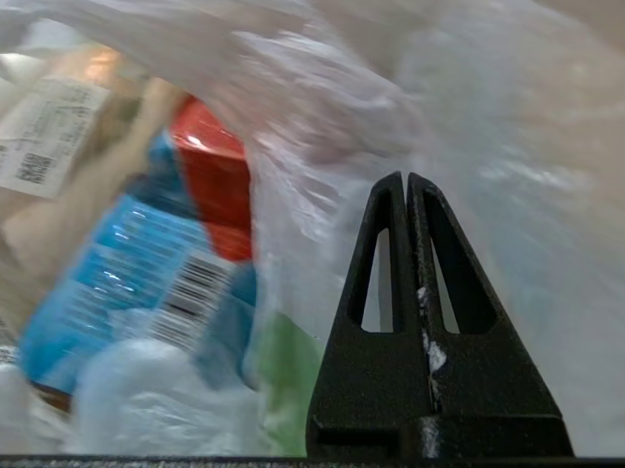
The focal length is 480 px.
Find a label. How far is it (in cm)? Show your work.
Location: (52, 125)
Opposite edges: (16, 190), (73, 79)
Size in pixels = √((73 − 16)² + (190 − 79)²) = 125 px
Real size ≈ 6.3 cm
Distance from the camera = focal length × real size / size in pixels = 480 × 6.3 / 125 = 24.2 cm
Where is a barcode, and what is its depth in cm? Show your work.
Location: (189, 306)
Opposite edges: (170, 342), (216, 256)
Size in pixels = √((216 − 170)² + (342 − 256)²) = 98 px
Real size ≈ 3.0 cm
Distance from the camera = focal length × real size / size in pixels = 480 × 3.0 / 98 = 14.7 cm
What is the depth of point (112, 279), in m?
0.157
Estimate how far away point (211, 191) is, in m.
0.173
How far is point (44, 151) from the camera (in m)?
0.227
